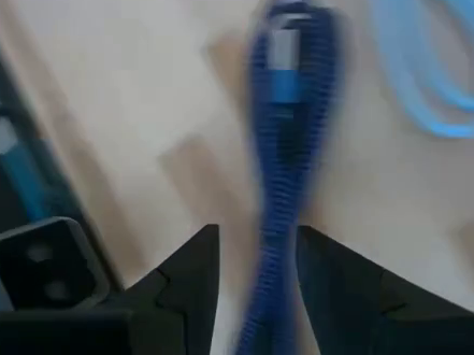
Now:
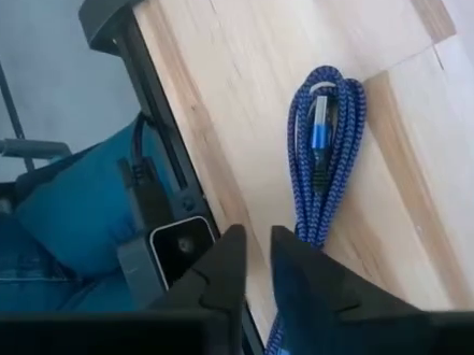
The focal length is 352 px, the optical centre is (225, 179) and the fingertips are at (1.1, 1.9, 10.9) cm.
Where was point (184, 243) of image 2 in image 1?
[38, 250]
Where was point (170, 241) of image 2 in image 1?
[20, 249]
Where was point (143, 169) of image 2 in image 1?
out of view
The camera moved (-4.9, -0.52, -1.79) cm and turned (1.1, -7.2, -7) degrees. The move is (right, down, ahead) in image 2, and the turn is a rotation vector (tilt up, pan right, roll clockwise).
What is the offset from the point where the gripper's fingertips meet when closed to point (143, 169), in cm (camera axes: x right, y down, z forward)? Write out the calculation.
Match in image 1: out of view, so can't triangulate
Depth by eye ≈ 18.9 cm
Right of the camera = (x − centre x) × depth ÷ focal length = (143 − 225) × 18.9 ÷ 352 = -4.4 cm
Down from the camera = (y − centre y) × depth ÷ focal length = (169 − 179) × 18.9 ÷ 352 = -0.5 cm
From the fingertips = (right, down, depth) − fingertips = (-4.4, -0.5, 18.9) − (1.1, 1.9, 10.9) = (-5.5, -2.4, 8.0) cm
Between the fingers? no
